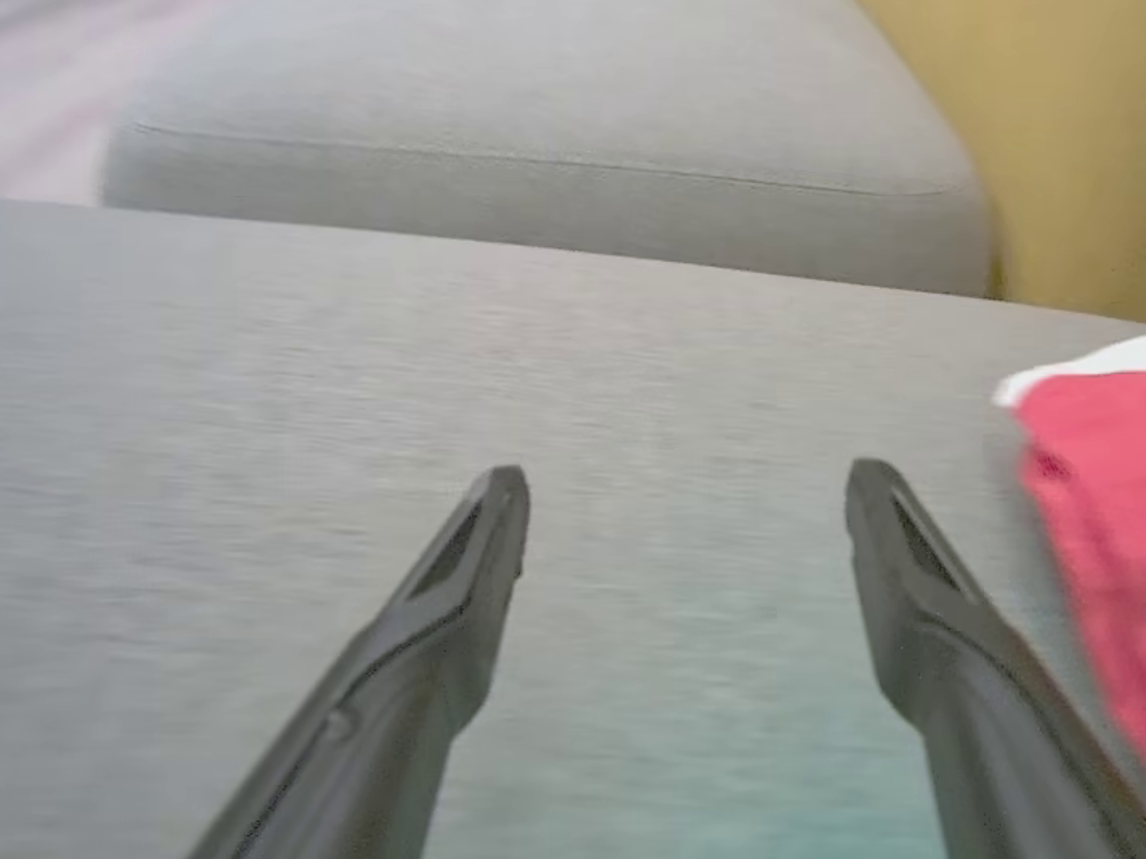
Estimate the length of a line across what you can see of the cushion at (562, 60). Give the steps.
True size ≈ 49.8 cm
Edge pixels: (213, 24), (928, 99)
Size in pixels = √((928 − 213)² + (99 − 24)²) = 719 px
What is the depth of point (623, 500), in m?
0.19
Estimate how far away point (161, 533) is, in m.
0.16
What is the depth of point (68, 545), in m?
0.16
